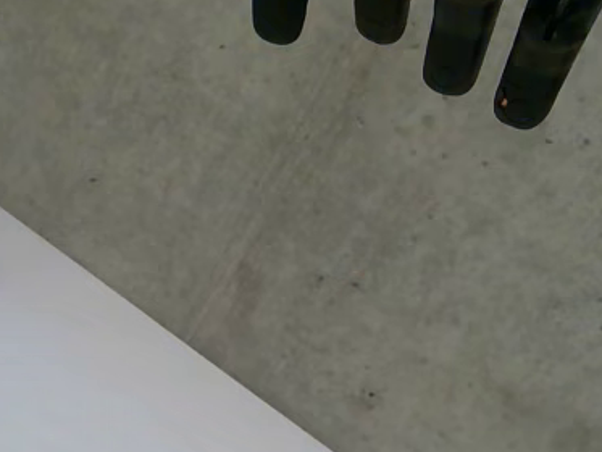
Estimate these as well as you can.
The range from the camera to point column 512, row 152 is 64.6 centimeters.
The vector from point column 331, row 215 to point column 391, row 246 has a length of 7.2 centimeters.
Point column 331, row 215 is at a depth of 69.5 centimeters.
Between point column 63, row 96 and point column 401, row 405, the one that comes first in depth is point column 401, row 405.
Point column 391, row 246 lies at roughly 67.7 centimeters from the camera.
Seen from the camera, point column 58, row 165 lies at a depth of 79.3 centimeters.
